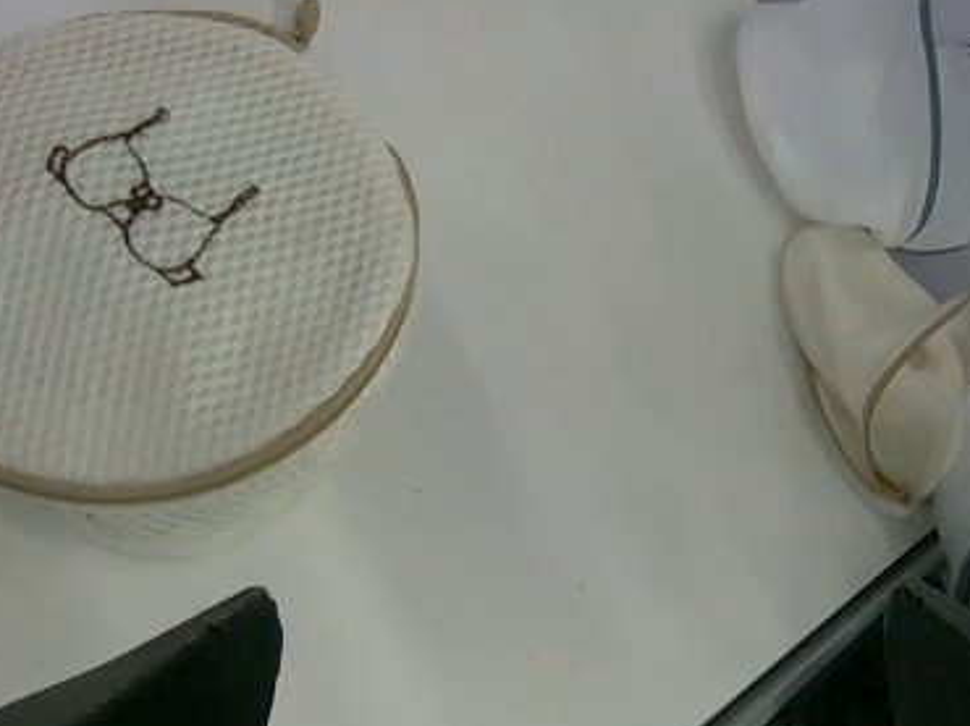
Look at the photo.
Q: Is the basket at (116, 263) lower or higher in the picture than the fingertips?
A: Higher
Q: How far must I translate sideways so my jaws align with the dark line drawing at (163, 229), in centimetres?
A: Left: 11.4 centimetres
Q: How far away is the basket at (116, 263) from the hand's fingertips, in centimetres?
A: 19.6 centimetres
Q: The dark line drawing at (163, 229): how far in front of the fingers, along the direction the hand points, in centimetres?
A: 15.3 centimetres
